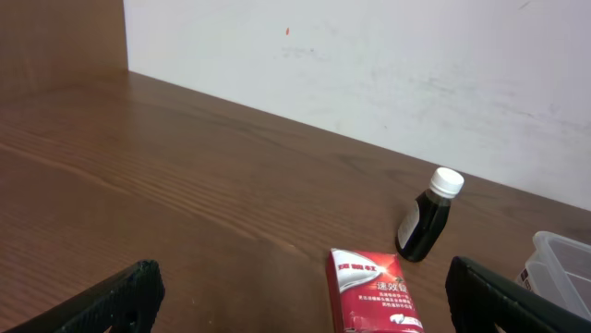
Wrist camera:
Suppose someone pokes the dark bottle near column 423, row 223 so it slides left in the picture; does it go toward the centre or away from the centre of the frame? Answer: Toward the centre.
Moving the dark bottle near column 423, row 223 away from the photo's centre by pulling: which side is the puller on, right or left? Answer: Right.
